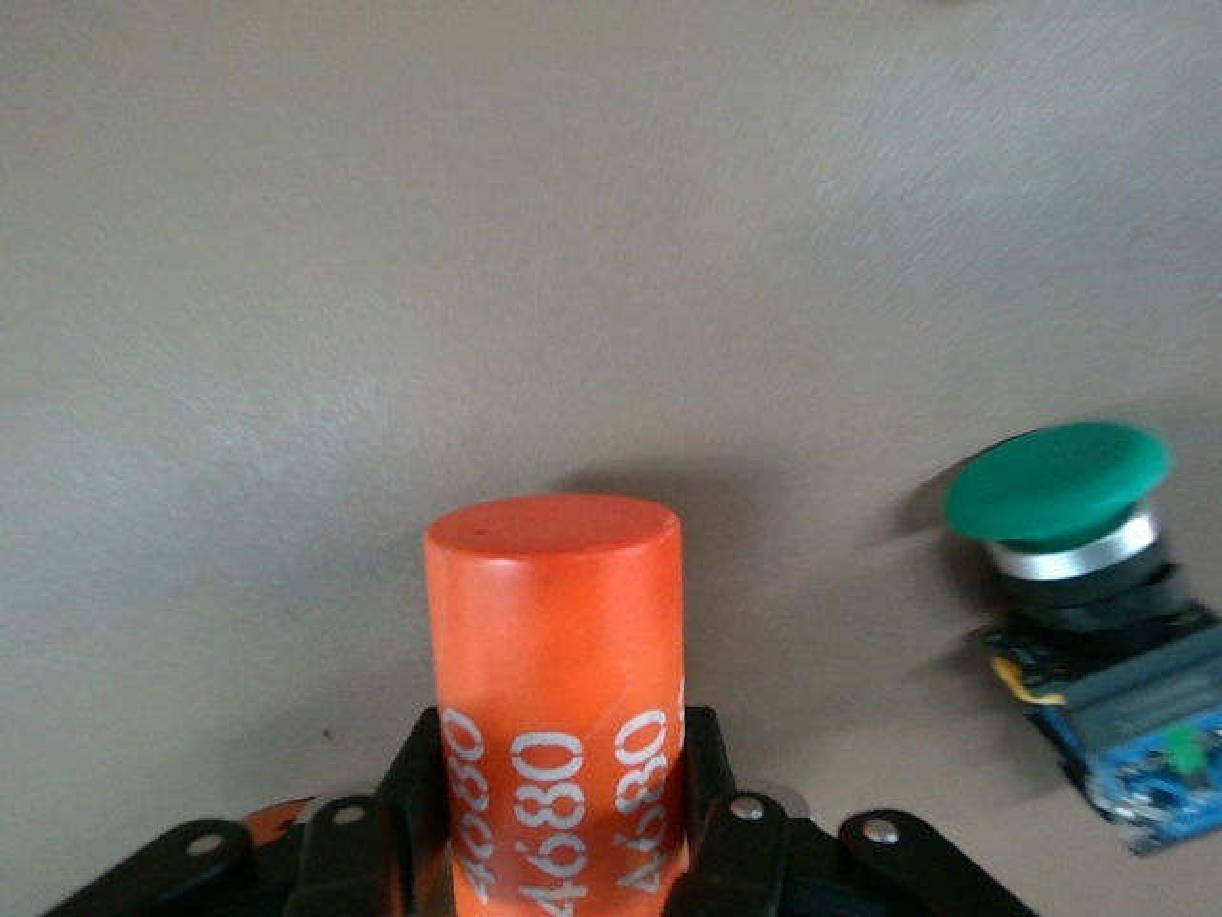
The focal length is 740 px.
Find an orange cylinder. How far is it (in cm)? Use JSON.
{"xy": [554, 587], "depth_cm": 11.7}
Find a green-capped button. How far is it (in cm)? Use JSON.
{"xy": [1054, 488], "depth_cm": 13.6}
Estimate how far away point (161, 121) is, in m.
0.162
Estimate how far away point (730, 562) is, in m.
0.168
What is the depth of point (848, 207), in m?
0.153
